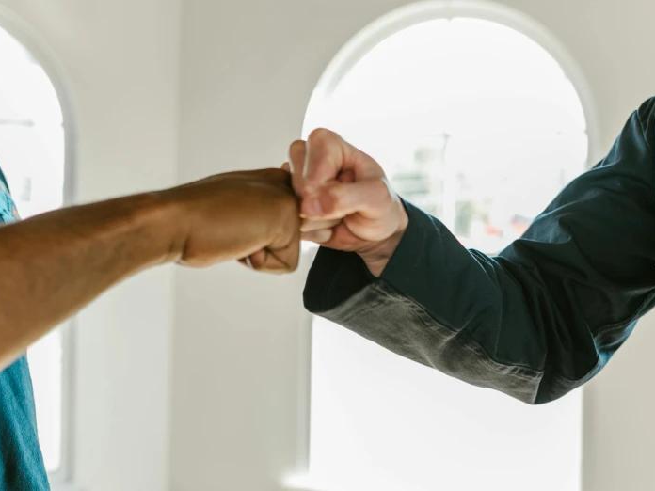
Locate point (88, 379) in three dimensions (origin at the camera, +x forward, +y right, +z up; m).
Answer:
(2.10, -0.82, -0.46)

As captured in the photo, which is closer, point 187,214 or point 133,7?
point 187,214

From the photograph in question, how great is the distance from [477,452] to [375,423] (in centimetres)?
40

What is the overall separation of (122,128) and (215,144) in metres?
0.39

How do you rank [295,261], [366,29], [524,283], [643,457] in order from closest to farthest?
[295,261] < [524,283] < [643,457] < [366,29]

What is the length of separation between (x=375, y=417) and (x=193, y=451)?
0.77 meters

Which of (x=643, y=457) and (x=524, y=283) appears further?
(x=643, y=457)

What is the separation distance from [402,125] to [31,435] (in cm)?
184

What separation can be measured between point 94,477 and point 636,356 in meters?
1.85

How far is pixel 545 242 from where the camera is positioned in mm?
745

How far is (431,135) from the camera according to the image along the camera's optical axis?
94.5 inches

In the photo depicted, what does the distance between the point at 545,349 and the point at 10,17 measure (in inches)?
73.3

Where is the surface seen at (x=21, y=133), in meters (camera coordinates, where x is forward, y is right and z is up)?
(2.10, -1.05, 0.39)

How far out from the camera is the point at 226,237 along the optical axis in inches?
19.2

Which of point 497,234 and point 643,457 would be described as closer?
point 643,457

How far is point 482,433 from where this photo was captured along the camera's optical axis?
2239 mm

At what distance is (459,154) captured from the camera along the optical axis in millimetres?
2354

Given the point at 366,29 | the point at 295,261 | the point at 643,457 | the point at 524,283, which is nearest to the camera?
the point at 295,261

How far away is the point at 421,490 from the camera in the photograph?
233cm

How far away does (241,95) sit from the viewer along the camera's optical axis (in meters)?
2.44

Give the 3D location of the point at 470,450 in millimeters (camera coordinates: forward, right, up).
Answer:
(2257, 528, -758)

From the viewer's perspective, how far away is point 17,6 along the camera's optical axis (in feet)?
6.12

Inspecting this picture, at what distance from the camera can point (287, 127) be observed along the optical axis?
237cm
